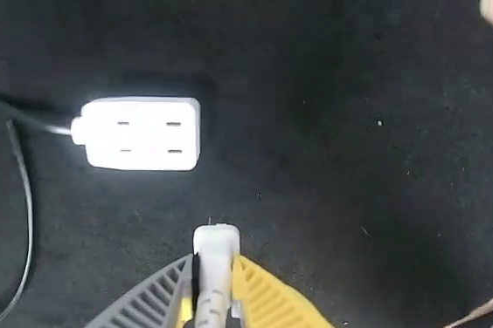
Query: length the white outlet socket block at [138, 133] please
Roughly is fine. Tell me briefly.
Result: I'd say 6 centimetres.
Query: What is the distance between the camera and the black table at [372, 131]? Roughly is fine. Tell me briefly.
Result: Close to 19 centimetres.
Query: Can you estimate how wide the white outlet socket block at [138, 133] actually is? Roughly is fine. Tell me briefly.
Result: Maybe 3 centimetres.
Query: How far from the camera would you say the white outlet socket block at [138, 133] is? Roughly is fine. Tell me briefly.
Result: 17 centimetres or so.
